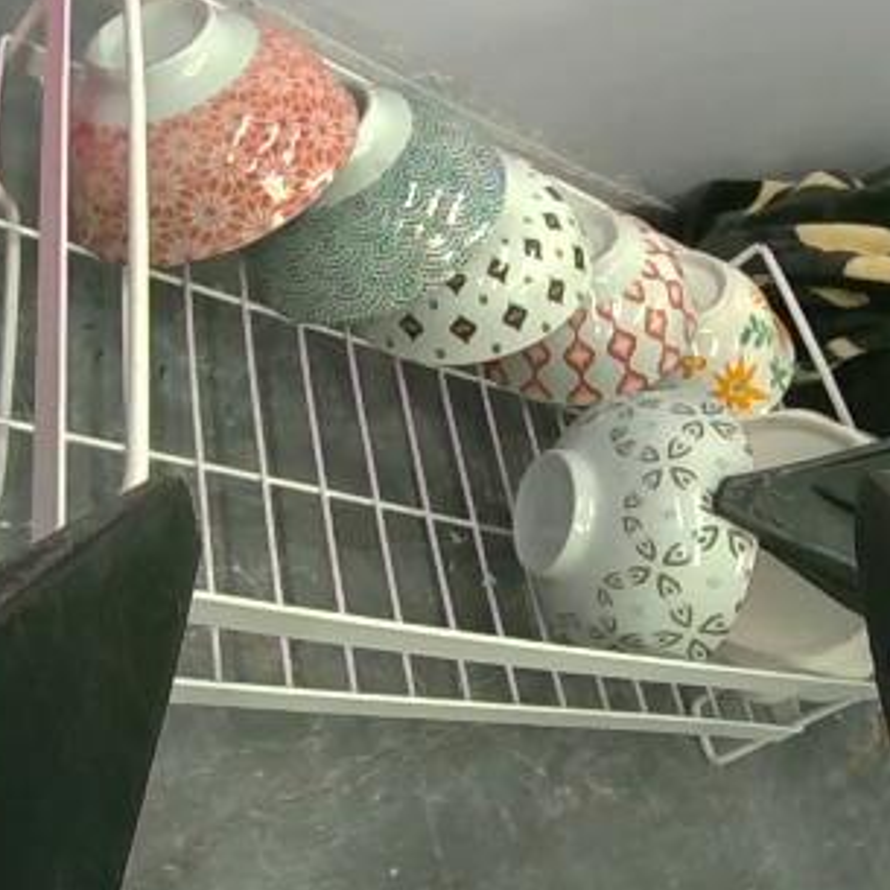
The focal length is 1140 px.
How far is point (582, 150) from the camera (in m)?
0.835
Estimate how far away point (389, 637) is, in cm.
32.6
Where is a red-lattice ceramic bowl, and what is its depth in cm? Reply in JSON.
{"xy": [249, 115], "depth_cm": 38.4}
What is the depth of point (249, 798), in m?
0.382
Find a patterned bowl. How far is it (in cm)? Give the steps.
Location: (360, 255)
Opposite edges: (315, 318), (455, 113)
Apparent span = √((455 − 315)² + (318 − 113)²) = 248 px
Physical span ≈ 9.9 cm
Distance = focal length × physical span / apparent span = 1140 × 9.9 / 248 = 45.5 cm
